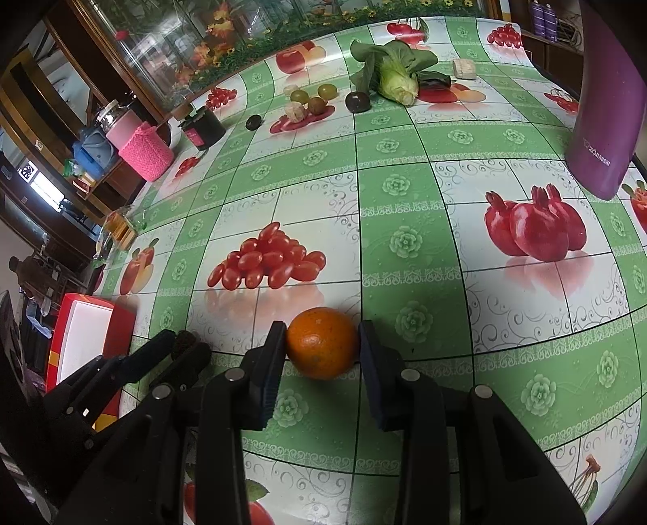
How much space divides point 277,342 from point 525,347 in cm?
12.2

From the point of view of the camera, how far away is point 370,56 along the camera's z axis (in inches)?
7.85

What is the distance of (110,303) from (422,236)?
0.916 feet

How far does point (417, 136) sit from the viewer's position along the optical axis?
184 mm

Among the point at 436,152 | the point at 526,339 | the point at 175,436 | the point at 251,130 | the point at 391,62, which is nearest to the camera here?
the point at 175,436

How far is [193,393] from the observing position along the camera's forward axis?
0.234 feet

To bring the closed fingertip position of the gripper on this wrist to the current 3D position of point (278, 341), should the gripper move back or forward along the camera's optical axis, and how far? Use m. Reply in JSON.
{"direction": "back", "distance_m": 0.027}

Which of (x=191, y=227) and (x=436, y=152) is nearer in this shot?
(x=436, y=152)

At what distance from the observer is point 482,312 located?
0.11 m

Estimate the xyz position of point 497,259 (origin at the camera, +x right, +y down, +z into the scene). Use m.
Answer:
(0.100, -0.004, 0.115)

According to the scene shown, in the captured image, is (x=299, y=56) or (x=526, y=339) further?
(x=299, y=56)

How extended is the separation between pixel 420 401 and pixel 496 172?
0.552 ft

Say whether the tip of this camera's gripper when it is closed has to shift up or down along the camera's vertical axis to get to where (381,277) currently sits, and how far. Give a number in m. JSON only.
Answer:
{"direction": "up", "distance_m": 0.030}

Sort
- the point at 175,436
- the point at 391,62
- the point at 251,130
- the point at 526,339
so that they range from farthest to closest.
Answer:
1. the point at 251,130
2. the point at 391,62
3. the point at 526,339
4. the point at 175,436

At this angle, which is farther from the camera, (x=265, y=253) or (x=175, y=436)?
(x=265, y=253)

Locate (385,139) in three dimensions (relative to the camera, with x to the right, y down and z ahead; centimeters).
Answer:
(5.7, -11.2, 19.4)

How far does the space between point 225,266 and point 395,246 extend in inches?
4.88

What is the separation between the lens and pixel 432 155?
167 mm

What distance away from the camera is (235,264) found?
0.587 feet

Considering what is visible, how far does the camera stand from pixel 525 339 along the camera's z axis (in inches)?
3.56

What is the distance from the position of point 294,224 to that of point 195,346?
110 millimetres

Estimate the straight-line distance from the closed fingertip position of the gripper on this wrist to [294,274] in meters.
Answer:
0.04

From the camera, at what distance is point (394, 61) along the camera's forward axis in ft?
0.64

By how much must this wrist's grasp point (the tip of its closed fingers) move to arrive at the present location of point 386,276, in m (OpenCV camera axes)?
(0.035, -0.031, 0.006)

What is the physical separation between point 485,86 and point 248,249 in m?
0.34

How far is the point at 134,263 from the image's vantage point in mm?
255

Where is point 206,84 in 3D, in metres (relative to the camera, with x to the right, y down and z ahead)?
(-0.564, -0.898, 0.884)
